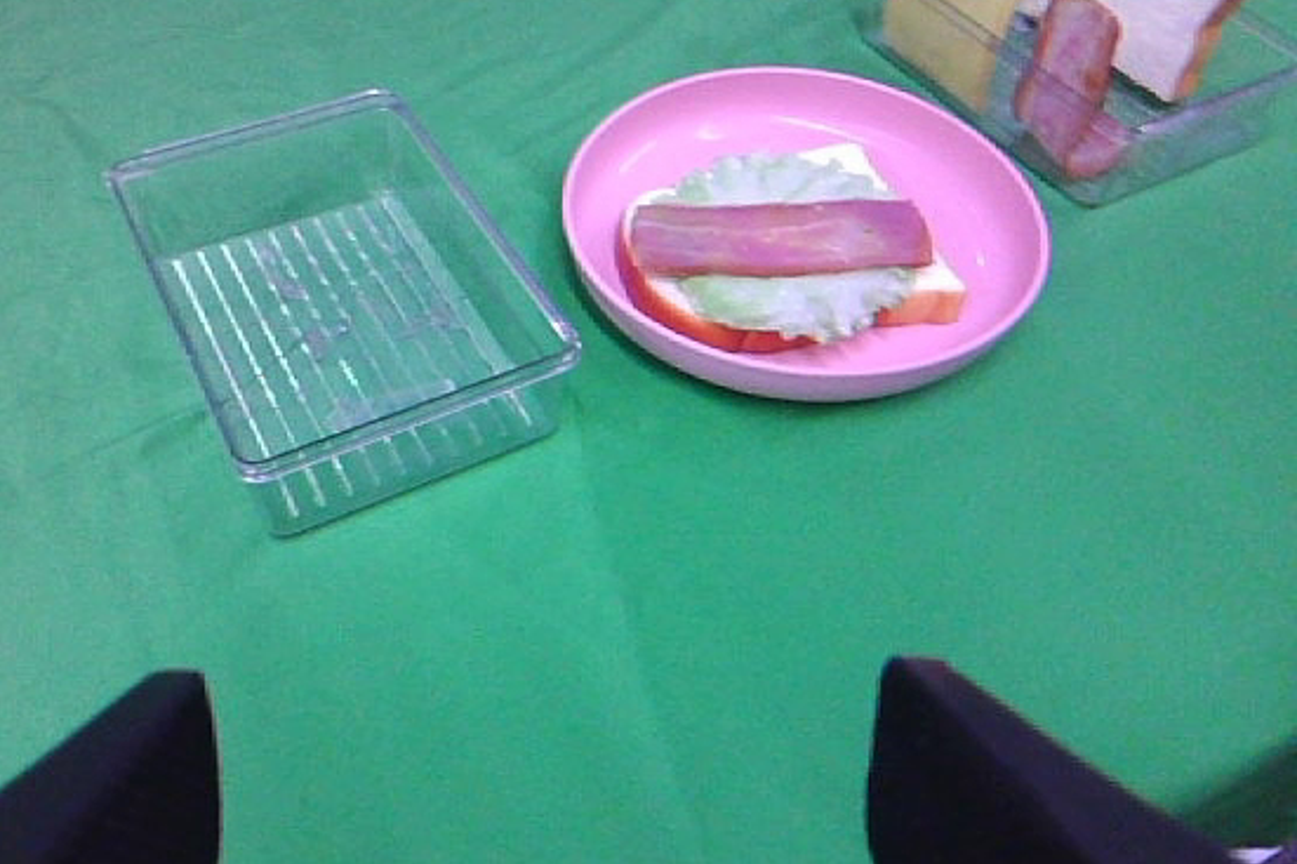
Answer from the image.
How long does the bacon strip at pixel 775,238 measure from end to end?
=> The actual length of the bacon strip at pixel 775,238 is close to 12.7cm.
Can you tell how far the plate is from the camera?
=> In camera coordinates, the plate has a depth of 53.9cm.
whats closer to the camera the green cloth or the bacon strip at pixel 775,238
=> Checking the green cloth against the bacon strip at pixel 775,238, the one with less depth is the green cloth.
